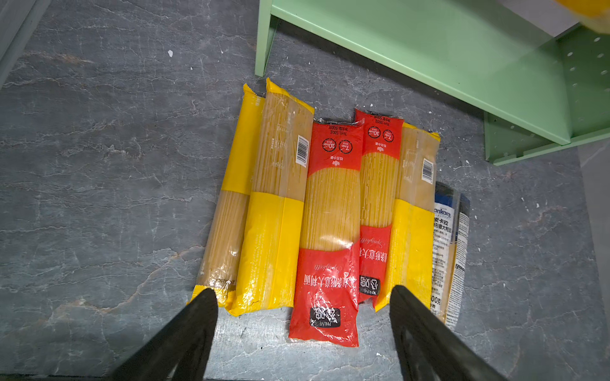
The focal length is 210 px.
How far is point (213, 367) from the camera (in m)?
0.252
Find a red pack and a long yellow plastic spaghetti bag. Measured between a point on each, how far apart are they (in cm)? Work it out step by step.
Red pack: at (325, 311), depth ≈ 26.3 cm
Long yellow plastic spaghetti bag: at (270, 248), depth ≈ 24.9 cm
Gap across the image ≈ 10.1 cm
Depth gap = 26.3 - 24.9 = 1.4 cm
Total distance = sqrt(gap across the image^2 + depth gap^2) = sqrt(10.1^2 + 1.4^2) = 10.2 cm
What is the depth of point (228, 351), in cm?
25.9
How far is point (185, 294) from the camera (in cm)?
25.9
